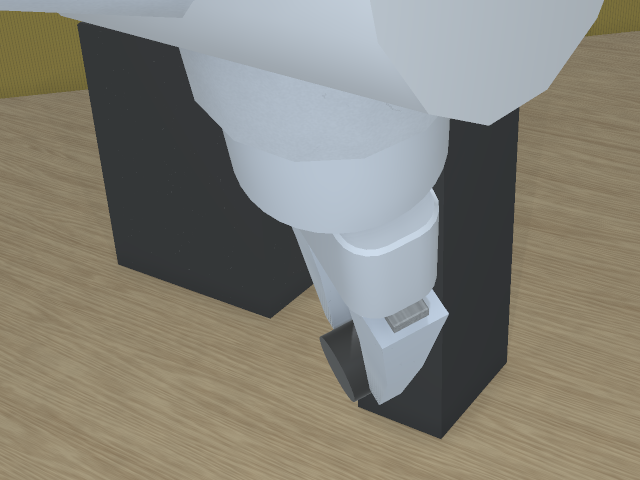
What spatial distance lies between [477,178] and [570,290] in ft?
2.235

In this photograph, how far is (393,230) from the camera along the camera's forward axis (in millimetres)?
316

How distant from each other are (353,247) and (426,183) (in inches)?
1.16

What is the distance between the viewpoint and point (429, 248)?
1.075 ft

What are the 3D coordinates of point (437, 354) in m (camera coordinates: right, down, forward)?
(0.206, 0.200, 1.803)

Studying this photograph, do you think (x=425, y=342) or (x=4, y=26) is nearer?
(x=425, y=342)

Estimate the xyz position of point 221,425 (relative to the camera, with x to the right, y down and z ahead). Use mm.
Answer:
(-188, 353, 1963)

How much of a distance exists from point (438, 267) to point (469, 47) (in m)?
1.526

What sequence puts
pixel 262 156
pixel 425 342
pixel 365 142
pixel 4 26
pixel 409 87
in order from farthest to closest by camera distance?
pixel 4 26, pixel 425 342, pixel 262 156, pixel 365 142, pixel 409 87

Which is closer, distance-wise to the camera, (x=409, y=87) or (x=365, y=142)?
(x=409, y=87)

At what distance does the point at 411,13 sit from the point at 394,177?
0.377 feet

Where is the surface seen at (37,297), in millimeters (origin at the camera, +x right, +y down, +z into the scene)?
(-657, 134, 2396)

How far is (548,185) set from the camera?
2.760 meters

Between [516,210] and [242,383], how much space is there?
3.112ft

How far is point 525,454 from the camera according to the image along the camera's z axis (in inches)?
72.86

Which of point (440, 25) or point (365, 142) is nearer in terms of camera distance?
point (440, 25)

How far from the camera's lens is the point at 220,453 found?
1.894m

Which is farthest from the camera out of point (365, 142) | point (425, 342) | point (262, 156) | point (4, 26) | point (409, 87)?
point (4, 26)

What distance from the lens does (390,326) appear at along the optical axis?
357mm

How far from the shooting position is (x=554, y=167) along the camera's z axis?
2853mm

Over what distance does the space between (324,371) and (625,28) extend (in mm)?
2283

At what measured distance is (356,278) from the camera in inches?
12.96

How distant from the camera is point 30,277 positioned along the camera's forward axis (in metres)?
2.477
